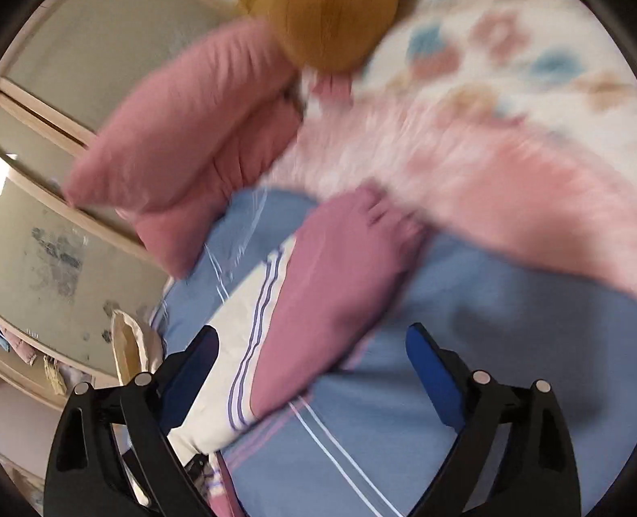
Of the spot at (155, 327) and the blue bed cover at (519, 325), the one farther from the camera is the spot at (155, 327).
The depth of the spot at (227, 170) is 56 centimeters.
As far as I can tell, the spot at (374, 123) is 34 centimeters from the camera.
A string stretched from the blue bed cover at (519, 325) to the spot at (374, 123) would measure 34 centimeters.
As the crow flies, the spot at (363, 93) to the spot at (289, 389) is 49 centimeters.
The spot at (175, 306) is at a depth of 65 centimeters.
Comparing the spot at (172, 237) and the spot at (289, 389), the smaller distance from the camera belongs to the spot at (289, 389).
